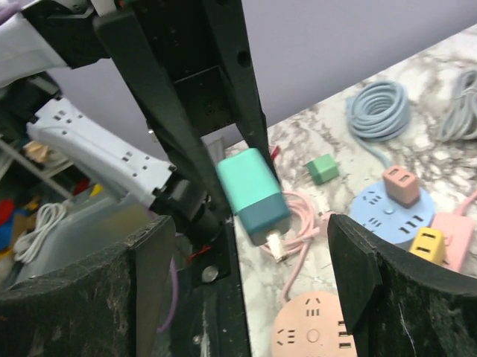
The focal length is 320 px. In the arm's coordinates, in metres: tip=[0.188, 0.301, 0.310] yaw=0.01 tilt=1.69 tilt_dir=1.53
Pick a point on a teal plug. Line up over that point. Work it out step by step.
Teal plug: pixel (250, 184)
Spot straight below the gripper: (275, 252)
Offset right in the picture ≈ -0.003 m
Offset up in the picture ≈ 0.027 m
Picture right, in the arm's axes = (cos(yaw), sin(yaw)) = (cos(0.01), sin(0.01)) = (1.000, 0.010)
Picture up, in the arm's axes = (-sin(yaw), cos(yaw)) = (-0.010, 1.000)
Move = offset right × picture right + offset up × picture up = -0.003 × (1.000, 0.010) + 0.027 × (-0.010, 1.000) = (-0.003, 0.027) m
Target = tip + move = (0.188, 0.301) + (-0.003, 0.027) = (0.185, 0.328) m
Length of the move = √((-0.003)² + 0.027²) = 0.027 m
Lined up before the move (within 0.02 m)? 0.027 ≥ 0.02, so no
